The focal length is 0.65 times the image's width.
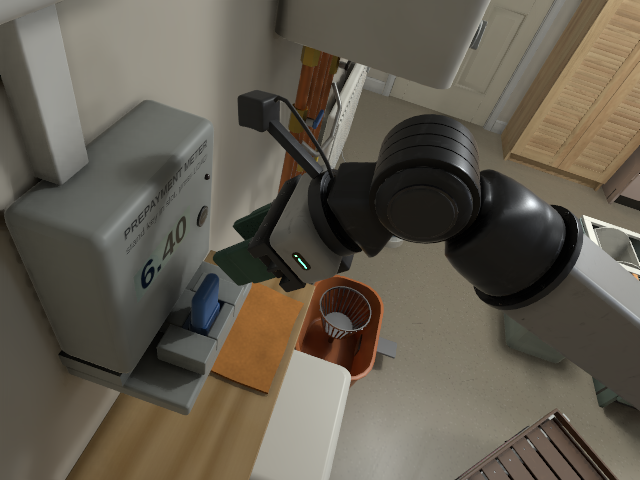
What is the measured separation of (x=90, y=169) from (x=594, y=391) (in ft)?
7.135

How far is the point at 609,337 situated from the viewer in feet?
1.041

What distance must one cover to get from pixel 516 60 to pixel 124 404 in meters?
3.273

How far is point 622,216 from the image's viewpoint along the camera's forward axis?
288.9cm

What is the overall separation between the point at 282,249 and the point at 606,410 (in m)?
2.053

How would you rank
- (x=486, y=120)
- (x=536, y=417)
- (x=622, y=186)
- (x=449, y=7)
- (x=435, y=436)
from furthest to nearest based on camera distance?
(x=486, y=120), (x=622, y=186), (x=536, y=417), (x=435, y=436), (x=449, y=7)

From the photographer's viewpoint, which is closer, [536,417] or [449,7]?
[449,7]

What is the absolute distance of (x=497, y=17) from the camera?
9.287 ft

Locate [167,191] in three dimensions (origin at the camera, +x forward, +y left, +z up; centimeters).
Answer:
(32.0, 11.5, 3.7)

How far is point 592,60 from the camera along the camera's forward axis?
249.7 centimetres

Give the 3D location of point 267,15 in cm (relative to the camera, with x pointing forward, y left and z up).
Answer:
(63.0, 7.8, 33.5)

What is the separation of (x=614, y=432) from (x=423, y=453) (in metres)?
0.864

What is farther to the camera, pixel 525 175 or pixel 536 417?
pixel 525 175

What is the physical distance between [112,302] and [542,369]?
199.6 centimetres

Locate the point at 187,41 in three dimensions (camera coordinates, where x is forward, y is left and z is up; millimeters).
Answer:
(419, 132, 197)

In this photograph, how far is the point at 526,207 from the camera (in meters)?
0.282

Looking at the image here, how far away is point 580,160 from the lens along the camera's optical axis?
2912 mm

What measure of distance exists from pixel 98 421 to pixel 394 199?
1.576 feet

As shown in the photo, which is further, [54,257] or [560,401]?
[560,401]

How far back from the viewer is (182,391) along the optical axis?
1.320ft

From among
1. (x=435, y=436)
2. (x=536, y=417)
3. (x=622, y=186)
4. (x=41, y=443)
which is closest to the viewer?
(x=41, y=443)

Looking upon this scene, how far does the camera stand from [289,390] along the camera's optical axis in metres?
0.987

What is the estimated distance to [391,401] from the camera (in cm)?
160.5
